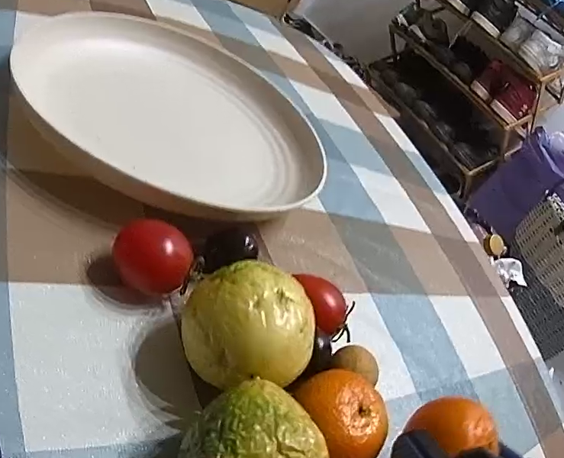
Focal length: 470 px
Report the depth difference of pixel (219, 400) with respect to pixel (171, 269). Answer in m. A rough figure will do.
My estimate is -0.05m.
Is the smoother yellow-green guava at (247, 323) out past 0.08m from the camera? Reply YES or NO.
YES
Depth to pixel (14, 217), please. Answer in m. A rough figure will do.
About 0.20m.
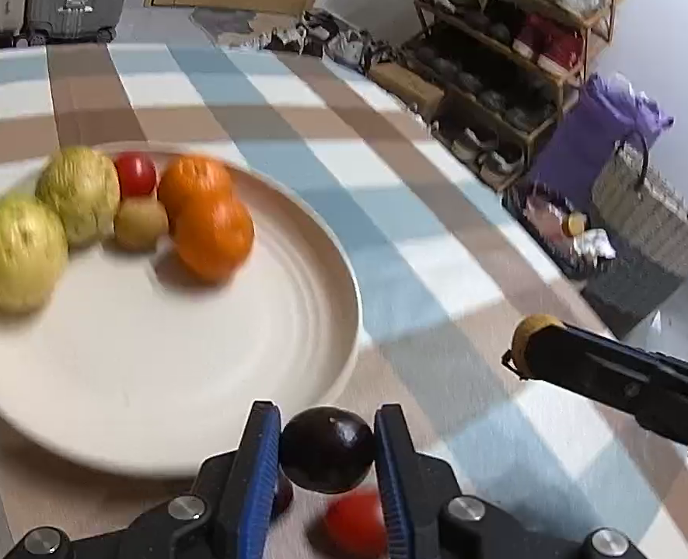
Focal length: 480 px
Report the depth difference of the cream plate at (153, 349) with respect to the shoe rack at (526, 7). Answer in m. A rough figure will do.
My estimate is -1.39m.
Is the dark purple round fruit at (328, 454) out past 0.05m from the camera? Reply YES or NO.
YES
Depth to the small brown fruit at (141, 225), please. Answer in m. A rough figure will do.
About 0.26m.
